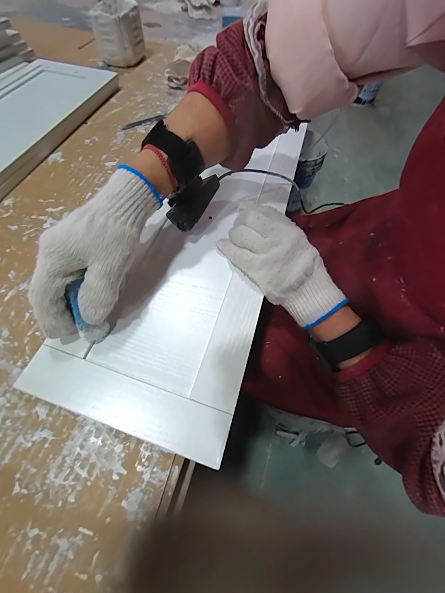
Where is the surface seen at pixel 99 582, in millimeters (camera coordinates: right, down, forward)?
(-81, 187, 166)

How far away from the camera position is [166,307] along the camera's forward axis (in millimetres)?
258

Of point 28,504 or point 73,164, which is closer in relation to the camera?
point 28,504

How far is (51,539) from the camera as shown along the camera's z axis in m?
0.173

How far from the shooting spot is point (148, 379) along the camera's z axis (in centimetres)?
22.2

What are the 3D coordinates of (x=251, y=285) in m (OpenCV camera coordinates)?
(0.031, -0.013, 0.278)

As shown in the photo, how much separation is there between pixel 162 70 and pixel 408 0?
567mm

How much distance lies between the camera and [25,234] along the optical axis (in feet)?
0.969

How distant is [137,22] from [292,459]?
50.33 inches

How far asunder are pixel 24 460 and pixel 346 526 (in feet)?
3.302

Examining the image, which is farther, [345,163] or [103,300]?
[345,163]

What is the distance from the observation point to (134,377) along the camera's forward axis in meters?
0.221

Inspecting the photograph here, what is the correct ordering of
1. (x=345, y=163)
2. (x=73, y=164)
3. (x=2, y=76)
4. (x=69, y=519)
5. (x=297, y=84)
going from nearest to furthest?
1. (x=69, y=519)
2. (x=297, y=84)
3. (x=73, y=164)
4. (x=2, y=76)
5. (x=345, y=163)

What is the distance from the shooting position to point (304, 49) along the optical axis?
19.8 centimetres

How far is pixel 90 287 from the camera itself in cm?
19.6

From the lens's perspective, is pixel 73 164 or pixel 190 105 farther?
pixel 73 164

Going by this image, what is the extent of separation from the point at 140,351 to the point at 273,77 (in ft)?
0.891

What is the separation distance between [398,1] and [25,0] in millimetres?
1306

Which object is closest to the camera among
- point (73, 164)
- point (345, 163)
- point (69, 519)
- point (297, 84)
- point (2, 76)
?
point (69, 519)

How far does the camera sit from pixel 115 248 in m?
0.195

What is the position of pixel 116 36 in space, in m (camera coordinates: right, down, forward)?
(-0.222, -0.543, 0.501)

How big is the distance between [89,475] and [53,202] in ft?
1.052

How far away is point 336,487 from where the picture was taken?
0.841 meters
